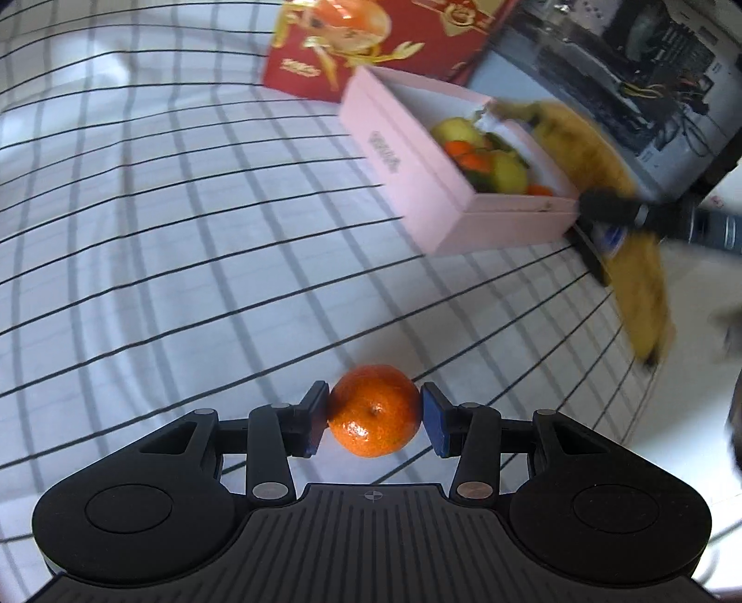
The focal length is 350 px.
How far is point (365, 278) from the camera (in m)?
0.227
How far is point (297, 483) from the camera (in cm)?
14.8
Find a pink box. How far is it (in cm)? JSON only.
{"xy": [390, 109], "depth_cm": 25.6}
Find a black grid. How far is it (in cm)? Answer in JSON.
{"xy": [202, 243], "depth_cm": 19.6}
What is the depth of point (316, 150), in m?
0.284
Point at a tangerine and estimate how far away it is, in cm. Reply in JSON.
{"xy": [374, 407], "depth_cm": 12.7}
